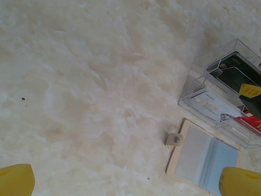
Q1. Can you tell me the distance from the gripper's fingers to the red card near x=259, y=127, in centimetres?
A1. 37.0

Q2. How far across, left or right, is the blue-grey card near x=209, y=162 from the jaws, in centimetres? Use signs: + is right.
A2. +15.4

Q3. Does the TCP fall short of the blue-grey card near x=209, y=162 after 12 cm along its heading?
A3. yes

